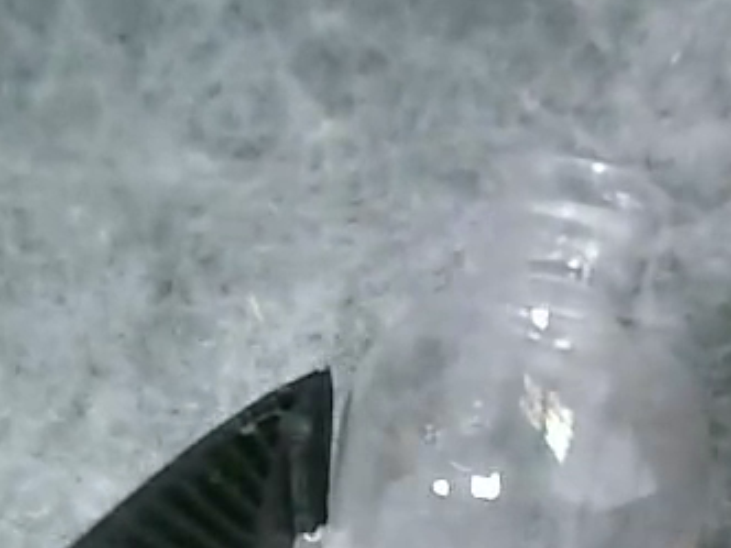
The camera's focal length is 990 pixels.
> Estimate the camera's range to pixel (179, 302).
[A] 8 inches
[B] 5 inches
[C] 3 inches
[B] 5 inches
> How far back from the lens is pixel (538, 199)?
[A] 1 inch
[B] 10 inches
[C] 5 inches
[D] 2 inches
[C] 5 inches
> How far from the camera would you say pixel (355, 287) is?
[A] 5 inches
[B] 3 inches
[A] 5 inches
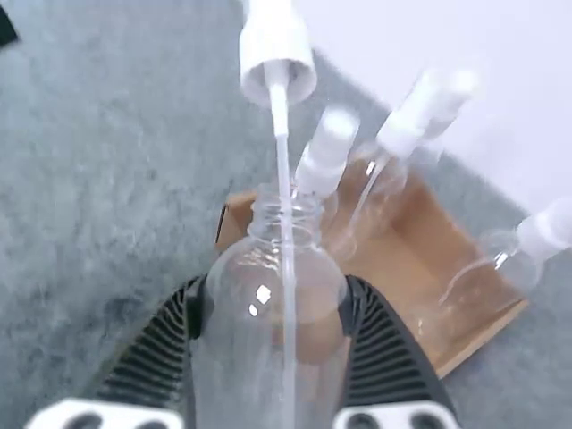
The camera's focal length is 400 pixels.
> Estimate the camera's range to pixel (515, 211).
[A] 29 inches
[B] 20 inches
[B] 20 inches
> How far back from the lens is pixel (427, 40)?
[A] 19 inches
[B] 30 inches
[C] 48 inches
[A] 19 inches
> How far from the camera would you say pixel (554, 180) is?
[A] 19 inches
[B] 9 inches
[A] 19 inches
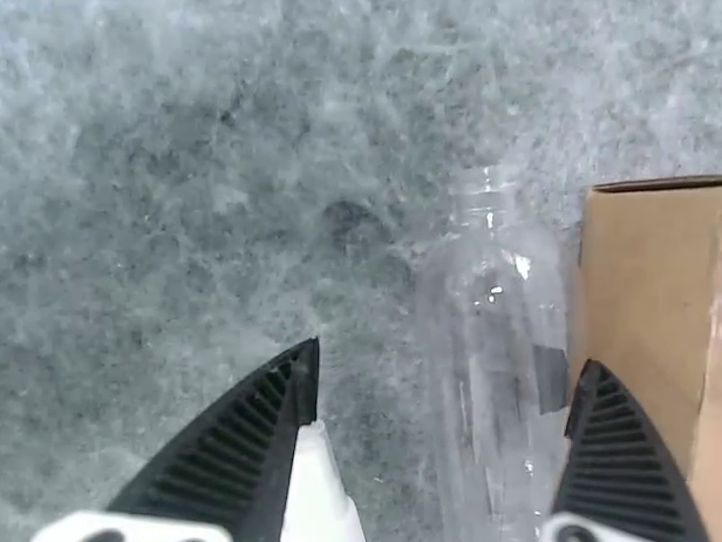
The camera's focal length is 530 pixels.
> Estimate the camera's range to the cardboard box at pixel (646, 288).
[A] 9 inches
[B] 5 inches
[B] 5 inches
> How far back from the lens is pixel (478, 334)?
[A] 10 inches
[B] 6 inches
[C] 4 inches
[B] 6 inches
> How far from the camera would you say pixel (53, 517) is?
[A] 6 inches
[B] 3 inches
[A] 6 inches
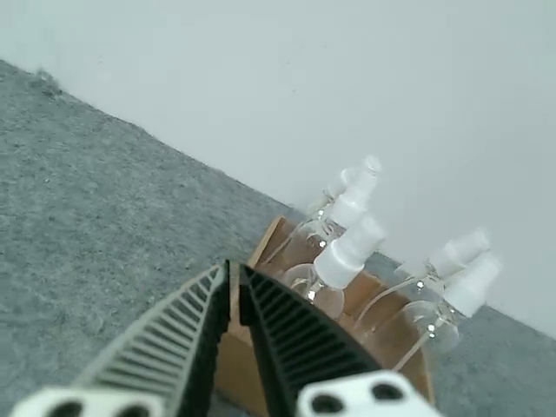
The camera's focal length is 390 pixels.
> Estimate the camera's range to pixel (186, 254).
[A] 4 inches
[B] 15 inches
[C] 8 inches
[B] 15 inches
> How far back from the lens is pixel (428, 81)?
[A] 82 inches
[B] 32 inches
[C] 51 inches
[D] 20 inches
[D] 20 inches
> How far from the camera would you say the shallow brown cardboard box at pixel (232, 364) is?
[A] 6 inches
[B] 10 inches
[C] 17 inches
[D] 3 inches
[B] 10 inches
